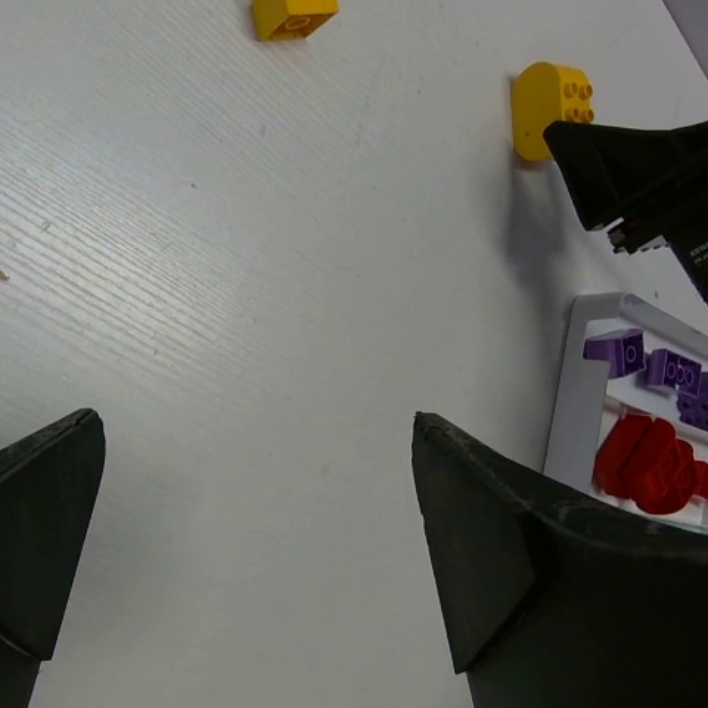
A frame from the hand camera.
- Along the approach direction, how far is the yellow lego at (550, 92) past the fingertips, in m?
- That'd be 0.298 m.
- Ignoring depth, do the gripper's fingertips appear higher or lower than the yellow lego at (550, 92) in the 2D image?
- The gripper's fingertips are lower in the 2D image.
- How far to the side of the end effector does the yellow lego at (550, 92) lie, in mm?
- Roughly 185 mm to the right.
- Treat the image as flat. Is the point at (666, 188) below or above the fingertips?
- In the image, the point at (666, 188) is above the fingertips.
